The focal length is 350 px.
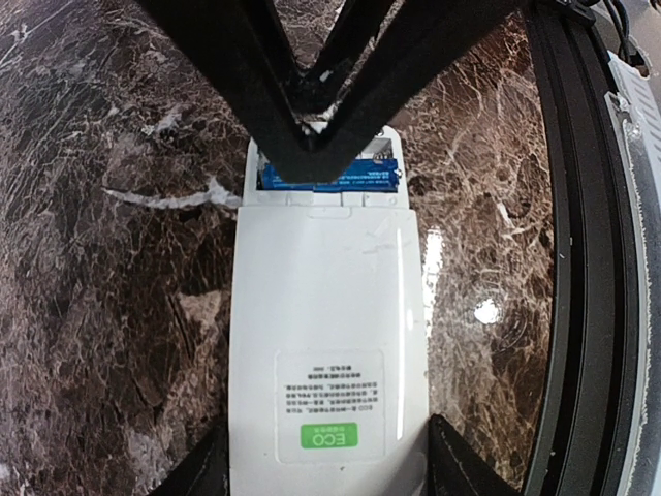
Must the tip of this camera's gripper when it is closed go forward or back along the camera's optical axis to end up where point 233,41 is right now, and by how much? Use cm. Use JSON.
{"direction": "back", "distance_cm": 4.5}

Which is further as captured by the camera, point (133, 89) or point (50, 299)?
point (133, 89)

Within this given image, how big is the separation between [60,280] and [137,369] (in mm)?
47

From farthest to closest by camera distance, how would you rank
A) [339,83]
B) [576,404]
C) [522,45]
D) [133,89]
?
[522,45]
[133,89]
[576,404]
[339,83]

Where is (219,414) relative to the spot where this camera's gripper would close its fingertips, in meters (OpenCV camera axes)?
(-0.034, -0.003, 0.006)

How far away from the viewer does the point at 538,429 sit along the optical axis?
0.102m

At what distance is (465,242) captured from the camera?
12.3 cm

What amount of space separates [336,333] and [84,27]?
22.7 centimetres

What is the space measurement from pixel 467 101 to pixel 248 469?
168mm

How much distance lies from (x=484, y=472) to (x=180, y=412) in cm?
8.8

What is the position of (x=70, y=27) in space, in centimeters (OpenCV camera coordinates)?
(-15.9, -14.1, 15.4)

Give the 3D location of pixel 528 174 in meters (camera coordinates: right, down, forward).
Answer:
(0.091, -0.033, 0.136)

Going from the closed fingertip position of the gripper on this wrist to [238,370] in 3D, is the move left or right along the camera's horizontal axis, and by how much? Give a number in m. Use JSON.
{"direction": "left", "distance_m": 0.025}

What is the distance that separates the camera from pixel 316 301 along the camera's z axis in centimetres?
9.5

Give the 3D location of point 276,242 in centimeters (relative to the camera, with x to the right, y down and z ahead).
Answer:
(-1.3, -0.2, 10.0)

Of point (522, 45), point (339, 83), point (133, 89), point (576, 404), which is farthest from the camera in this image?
point (522, 45)

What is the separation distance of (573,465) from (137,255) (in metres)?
0.183

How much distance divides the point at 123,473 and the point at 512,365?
0.457 feet

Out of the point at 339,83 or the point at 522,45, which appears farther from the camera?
the point at 522,45

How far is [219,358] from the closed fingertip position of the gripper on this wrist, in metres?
0.041

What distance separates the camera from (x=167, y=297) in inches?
4.29

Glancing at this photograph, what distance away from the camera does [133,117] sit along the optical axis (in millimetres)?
132

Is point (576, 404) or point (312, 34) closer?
point (576, 404)

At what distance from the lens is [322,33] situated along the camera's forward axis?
15.5cm

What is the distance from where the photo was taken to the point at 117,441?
91mm

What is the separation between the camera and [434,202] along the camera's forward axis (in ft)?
0.418

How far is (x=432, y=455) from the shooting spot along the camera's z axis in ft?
0.272
